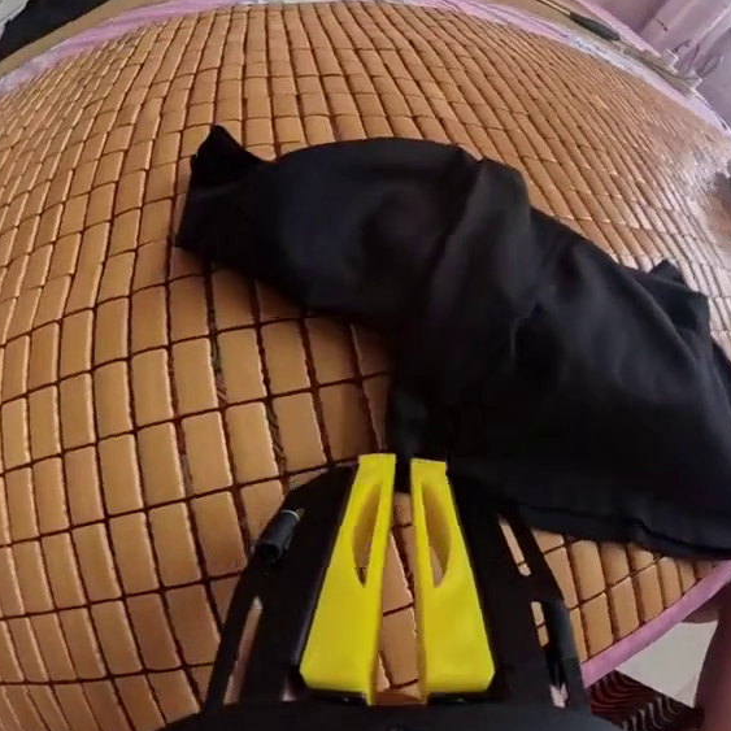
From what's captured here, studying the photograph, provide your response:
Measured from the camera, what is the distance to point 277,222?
18.6cm

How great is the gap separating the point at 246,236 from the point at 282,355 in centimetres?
6.9

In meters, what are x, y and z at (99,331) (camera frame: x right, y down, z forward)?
(-0.150, -0.027, 0.181)

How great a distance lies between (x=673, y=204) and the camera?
0.339m

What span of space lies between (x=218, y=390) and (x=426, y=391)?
103mm

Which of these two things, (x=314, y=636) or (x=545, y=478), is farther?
(x=545, y=478)

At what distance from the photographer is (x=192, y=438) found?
0.167 metres

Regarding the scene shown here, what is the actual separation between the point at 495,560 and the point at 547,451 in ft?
0.404

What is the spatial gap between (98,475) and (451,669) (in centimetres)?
18.6

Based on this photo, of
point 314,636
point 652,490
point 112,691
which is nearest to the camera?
point 314,636

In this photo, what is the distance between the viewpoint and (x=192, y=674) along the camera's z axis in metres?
0.123

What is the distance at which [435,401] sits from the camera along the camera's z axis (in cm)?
17.9

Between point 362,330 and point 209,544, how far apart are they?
0.133 meters

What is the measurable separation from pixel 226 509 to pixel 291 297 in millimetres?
113

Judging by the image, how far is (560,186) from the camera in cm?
29.5

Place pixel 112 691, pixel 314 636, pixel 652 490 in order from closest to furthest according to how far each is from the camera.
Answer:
pixel 314 636 → pixel 112 691 → pixel 652 490

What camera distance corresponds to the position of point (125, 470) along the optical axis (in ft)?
0.514

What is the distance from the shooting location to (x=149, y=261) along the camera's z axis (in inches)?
7.93

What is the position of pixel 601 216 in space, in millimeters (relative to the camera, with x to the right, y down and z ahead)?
(212, -153, 291)

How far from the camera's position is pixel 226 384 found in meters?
0.179

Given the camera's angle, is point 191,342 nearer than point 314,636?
No

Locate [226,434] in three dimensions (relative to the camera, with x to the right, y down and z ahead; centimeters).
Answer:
(-6.8, 3.1, 17.0)
